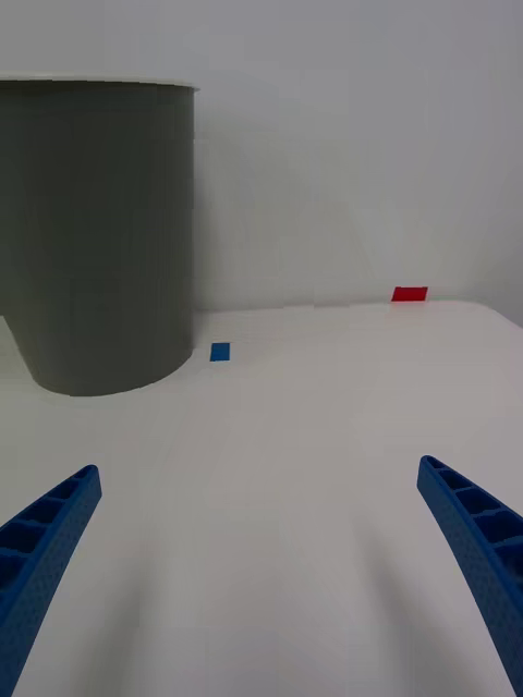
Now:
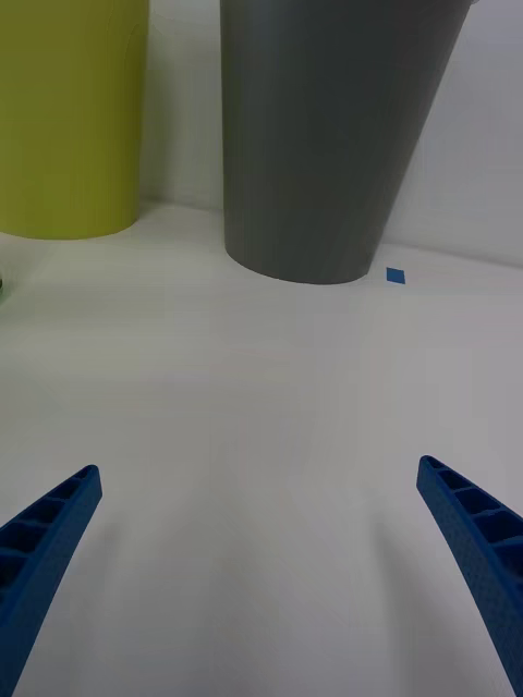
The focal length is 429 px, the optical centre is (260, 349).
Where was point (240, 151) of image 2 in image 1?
out of view
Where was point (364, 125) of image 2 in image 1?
[113, 230]
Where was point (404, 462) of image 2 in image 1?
[199, 626]
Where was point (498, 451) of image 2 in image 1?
[309, 565]
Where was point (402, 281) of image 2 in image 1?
[228, 355]
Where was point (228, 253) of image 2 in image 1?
[31, 376]
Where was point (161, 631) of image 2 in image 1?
out of view
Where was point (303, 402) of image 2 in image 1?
[86, 576]
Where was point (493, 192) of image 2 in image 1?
[298, 242]
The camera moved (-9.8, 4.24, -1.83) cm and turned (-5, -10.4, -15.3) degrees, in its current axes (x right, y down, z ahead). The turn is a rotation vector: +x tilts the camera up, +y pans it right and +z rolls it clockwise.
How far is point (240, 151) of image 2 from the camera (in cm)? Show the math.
Same point in image 1: out of view, so can't triangulate
Depth by eye ≈ 36.1 cm
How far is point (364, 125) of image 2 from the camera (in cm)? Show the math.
Same point in image 1: (113, 230)
Lens distortion: small
With the camera's turn undone = (113, 230) rotated by (5, 10.4, 15.3) degrees = (232, 170)
Parallax in x = 232 − 364 = -132 px
Pixels from centre = 232 − 260 = -28 px
Depth = (focal length × move right − pixels from centre × move ahead) ÷ parallax = (429 × (-9.8) − (-28) × (-1.83)) ÷ (-132) = (-4204.2 − 51.24) ÷ (-132) = -4255.44 ÷ (-132) = 32.2 cm
